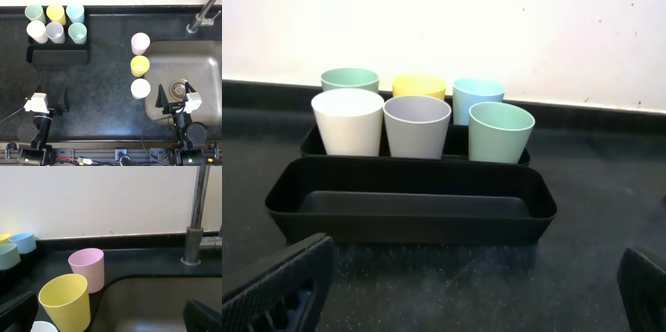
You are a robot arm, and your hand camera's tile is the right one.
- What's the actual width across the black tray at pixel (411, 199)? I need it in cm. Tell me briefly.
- The estimated width of the black tray at pixel (411, 199) is 8.9 cm.
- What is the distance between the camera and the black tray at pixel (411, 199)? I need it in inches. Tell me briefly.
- Measured from the camera, the black tray at pixel (411, 199) is 13.4 in away.
